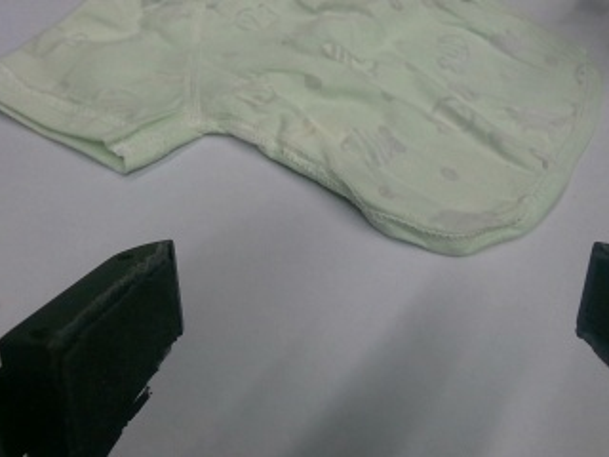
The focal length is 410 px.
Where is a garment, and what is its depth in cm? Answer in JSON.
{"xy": [419, 99], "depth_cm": 21.2}
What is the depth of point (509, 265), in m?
0.17
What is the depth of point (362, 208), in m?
0.17
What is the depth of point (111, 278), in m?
0.07
